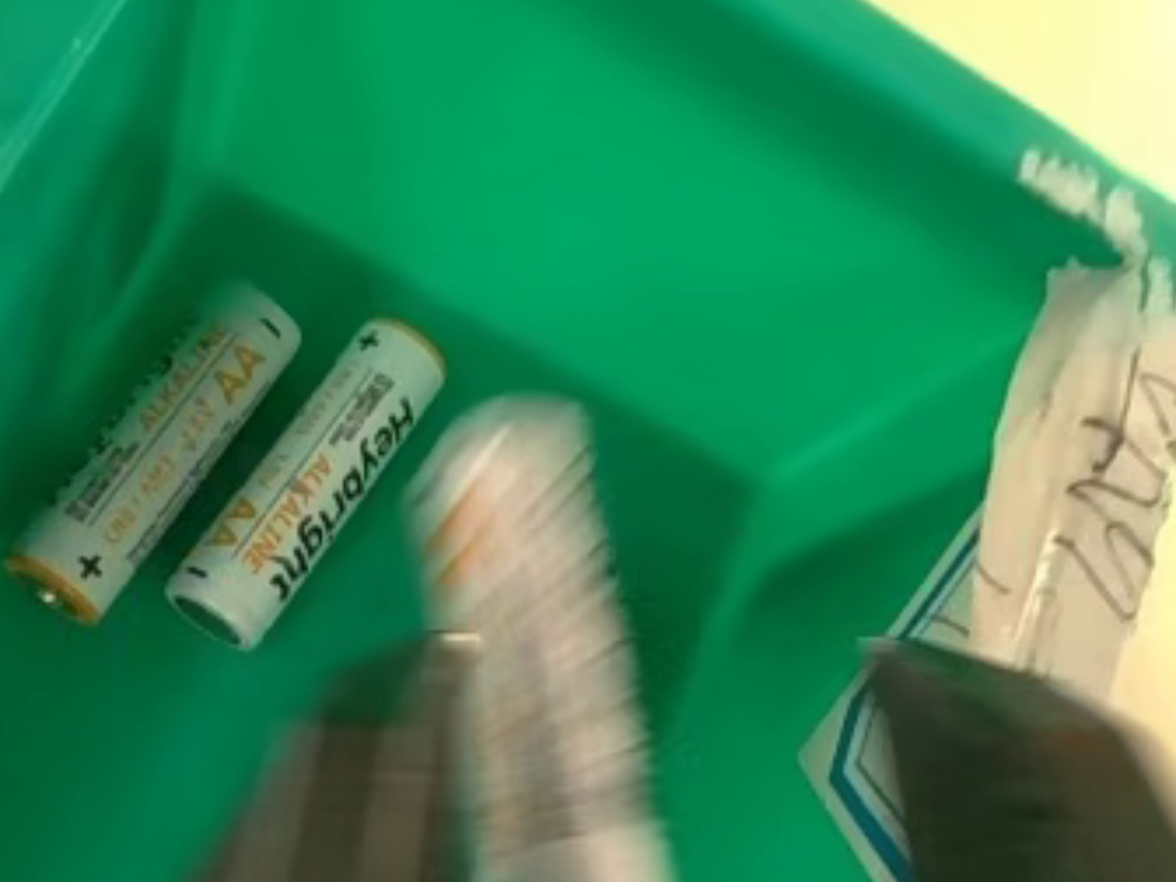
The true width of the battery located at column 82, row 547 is 0.015 meters.
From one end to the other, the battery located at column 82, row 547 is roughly 0.054 meters.
